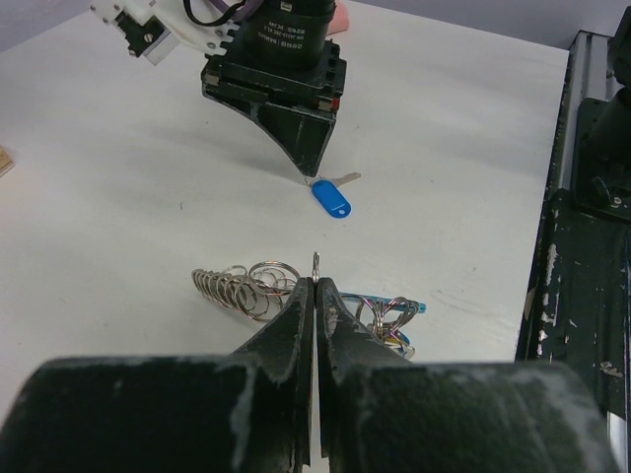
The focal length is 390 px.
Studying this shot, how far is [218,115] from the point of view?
1.446 feet

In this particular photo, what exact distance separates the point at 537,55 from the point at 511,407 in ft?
2.15

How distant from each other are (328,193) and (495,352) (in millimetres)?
194

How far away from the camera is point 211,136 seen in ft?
1.37

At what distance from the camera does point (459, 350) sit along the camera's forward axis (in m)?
0.28

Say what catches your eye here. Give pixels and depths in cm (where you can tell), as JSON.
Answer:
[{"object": "thin keyring", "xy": [315, 262]}, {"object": "blue key", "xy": [332, 197], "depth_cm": 36.2}]

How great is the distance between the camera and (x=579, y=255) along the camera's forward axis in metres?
0.33

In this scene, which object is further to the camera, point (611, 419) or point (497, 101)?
point (497, 101)

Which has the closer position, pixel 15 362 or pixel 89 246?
pixel 15 362

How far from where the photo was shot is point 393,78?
0.50 m

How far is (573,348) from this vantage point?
27.9 cm

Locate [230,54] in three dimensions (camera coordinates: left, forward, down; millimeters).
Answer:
(62, 258, -122)

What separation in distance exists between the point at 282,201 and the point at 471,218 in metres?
0.18

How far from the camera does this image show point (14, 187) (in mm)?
364

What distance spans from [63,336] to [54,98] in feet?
1.07

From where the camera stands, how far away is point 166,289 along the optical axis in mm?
303

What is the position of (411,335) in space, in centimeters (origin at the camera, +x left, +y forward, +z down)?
(-6.7, 28.5, 7.4)

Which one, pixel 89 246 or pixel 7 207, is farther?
pixel 7 207
